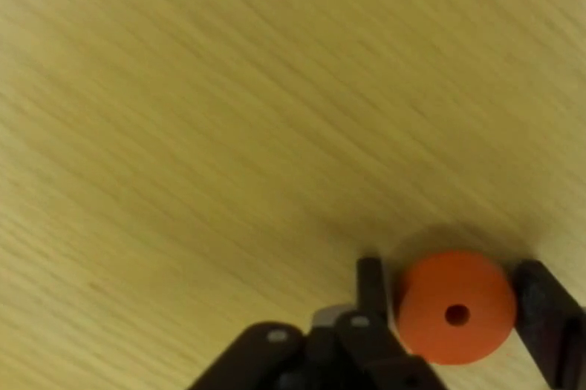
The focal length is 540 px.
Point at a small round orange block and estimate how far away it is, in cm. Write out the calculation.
Pixel: (430, 305)
Edge pixels: (455, 249), (455, 365)
Apparent size = 365 - 249 = 116 px
True size: about 3.5 cm
Distance = focal length * true size / apparent size = 540 * 3.5 / 116 = 16.3 cm
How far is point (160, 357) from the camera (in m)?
0.17
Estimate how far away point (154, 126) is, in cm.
14.9
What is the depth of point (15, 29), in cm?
14.1
